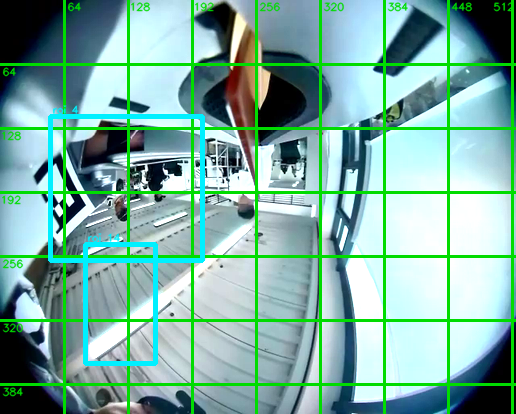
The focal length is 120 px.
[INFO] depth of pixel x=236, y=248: 2.6 metres
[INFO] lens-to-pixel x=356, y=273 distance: 1.1 metres
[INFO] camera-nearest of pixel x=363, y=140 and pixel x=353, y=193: Pixel x=363, y=140
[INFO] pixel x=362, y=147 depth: 1.1 metres
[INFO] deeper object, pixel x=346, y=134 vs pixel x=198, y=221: Pixel x=198, y=221
